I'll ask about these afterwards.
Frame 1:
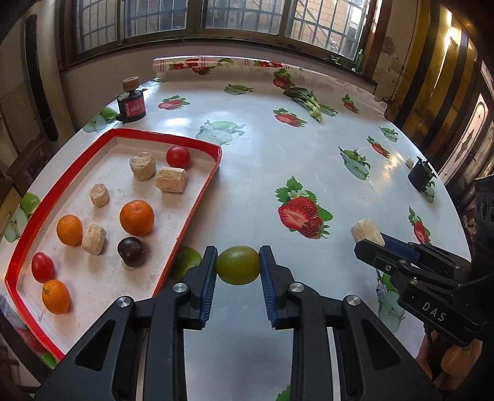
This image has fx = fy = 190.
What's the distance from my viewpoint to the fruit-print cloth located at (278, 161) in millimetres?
282 millimetres.

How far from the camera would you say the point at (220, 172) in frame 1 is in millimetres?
The camera is 252 millimetres from the point at (220, 172) in frame 1.

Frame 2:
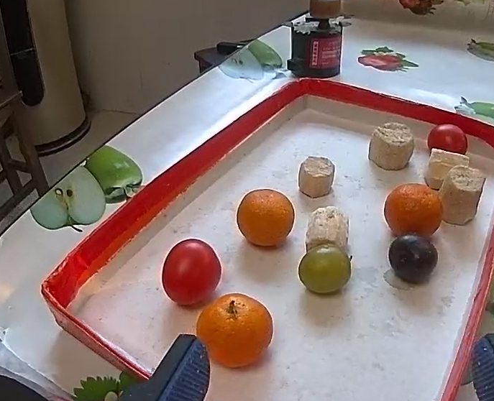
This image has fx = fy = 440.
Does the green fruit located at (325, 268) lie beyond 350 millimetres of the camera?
no

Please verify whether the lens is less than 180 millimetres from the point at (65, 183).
no

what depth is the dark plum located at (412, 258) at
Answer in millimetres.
It's about 224 millimetres away.

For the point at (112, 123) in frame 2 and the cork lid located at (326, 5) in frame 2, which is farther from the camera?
The point at (112, 123) in frame 2 sits farther back.

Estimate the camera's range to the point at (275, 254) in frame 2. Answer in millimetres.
Roughly 261 millimetres.

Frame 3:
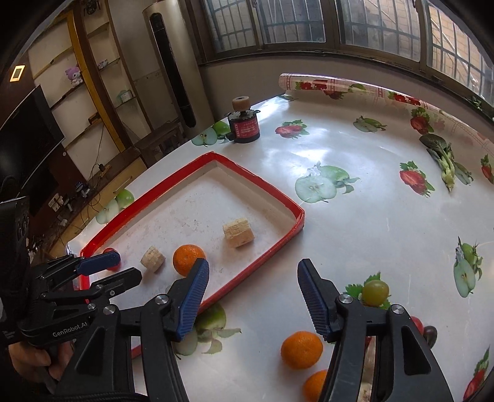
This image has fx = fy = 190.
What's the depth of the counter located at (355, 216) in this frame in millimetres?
The counter located at (355, 216) sits about 214 millimetres away.

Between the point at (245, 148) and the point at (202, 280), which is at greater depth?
The point at (245, 148) is the more distant one.

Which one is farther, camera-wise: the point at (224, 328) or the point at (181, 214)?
The farther one is the point at (181, 214).

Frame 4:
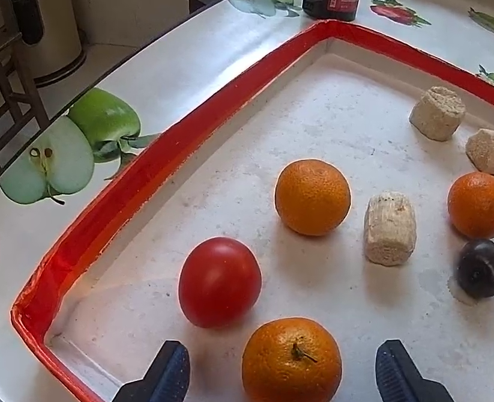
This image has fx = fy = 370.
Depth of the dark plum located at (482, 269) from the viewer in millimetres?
The dark plum located at (482, 269) sits about 139 millimetres away.

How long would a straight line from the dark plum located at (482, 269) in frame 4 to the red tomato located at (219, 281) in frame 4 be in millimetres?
Looks like 115 millimetres.

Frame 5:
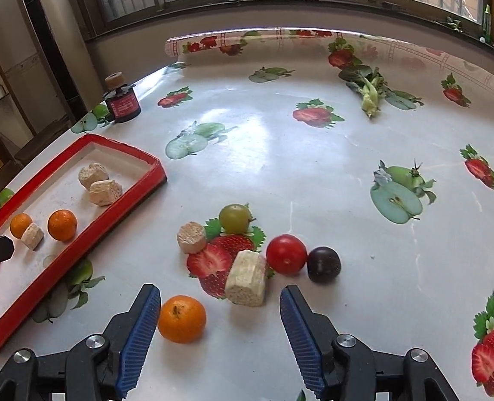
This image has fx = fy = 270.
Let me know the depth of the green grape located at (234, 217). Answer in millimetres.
224 millimetres from the camera.

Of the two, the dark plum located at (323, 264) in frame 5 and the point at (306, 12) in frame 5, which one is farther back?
The point at (306, 12) in frame 5 is deeper.

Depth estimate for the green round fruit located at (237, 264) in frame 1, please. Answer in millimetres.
Estimated at 104 millimetres.

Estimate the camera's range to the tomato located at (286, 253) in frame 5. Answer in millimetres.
Depth: 186 millimetres.

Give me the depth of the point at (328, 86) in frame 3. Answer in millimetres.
Looks like 372 millimetres.

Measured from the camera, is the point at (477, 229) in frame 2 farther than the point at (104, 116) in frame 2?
no

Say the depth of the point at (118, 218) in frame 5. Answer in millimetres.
Roughly 249 millimetres from the viewpoint.

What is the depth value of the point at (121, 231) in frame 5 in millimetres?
The depth is 251 millimetres.

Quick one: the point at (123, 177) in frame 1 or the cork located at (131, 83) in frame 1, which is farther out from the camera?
The cork located at (131, 83) in frame 1 is deeper.

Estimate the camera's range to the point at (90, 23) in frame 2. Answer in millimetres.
1908 millimetres.

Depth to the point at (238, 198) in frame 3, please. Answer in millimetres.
About 265 millimetres.

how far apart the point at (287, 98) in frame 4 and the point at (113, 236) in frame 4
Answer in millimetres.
The distance is about 148 millimetres.

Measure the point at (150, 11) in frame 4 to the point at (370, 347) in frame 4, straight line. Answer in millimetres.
Somewhere around 1882 millimetres.

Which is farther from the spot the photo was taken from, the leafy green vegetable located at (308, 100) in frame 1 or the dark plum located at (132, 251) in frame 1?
The leafy green vegetable is deeper.

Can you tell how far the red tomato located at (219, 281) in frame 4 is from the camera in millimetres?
127 millimetres.

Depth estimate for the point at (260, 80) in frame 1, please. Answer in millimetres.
I'd estimate 518 millimetres.

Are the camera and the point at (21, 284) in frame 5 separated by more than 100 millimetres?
yes

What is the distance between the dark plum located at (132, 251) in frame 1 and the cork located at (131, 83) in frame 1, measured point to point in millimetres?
Somewhere around 317 millimetres.

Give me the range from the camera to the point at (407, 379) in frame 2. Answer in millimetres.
The point at (407, 379) in frame 2 sits about 186 millimetres away.

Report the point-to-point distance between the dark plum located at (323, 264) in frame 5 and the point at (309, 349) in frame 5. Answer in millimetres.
They're about 111 millimetres apart.

